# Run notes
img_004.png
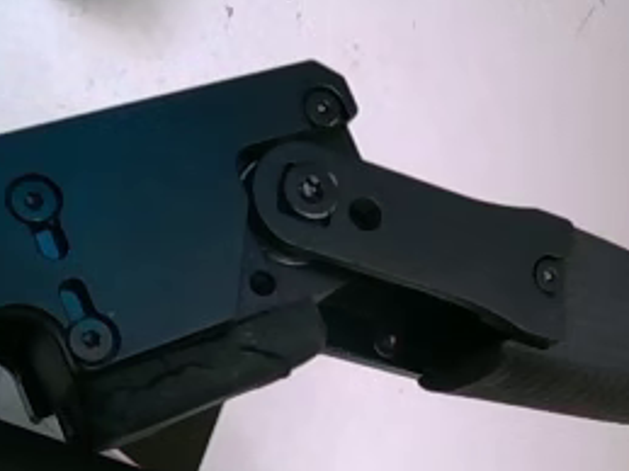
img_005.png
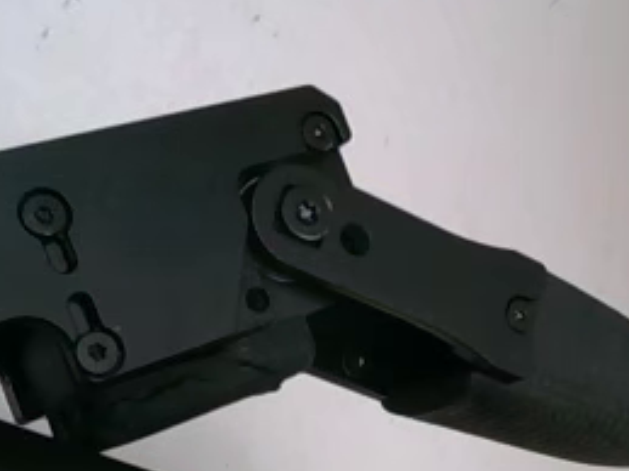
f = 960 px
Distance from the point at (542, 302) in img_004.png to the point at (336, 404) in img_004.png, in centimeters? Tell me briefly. I'd say 20.5 centimetres.
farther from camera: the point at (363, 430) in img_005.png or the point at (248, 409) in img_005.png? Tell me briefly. The point at (363, 430) in img_005.png is the farther one.
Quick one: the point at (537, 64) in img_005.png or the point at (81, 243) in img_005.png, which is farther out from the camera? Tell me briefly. The more distant is the point at (537, 64) in img_005.png.
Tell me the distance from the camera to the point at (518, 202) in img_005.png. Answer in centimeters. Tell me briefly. Maybe 48.1 centimetres.
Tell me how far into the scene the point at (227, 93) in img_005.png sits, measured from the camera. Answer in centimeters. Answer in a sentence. The camera is 29.5 centimetres from the point at (227, 93) in img_005.png.
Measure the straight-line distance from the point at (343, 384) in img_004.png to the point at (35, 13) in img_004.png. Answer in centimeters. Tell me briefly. About 15.1 centimetres apart.
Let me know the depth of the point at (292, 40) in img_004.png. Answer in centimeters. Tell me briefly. 28.7 centimetres from the camera.
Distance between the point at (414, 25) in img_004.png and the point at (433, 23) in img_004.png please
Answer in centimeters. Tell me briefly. Around 1.9 centimetres, point to point.
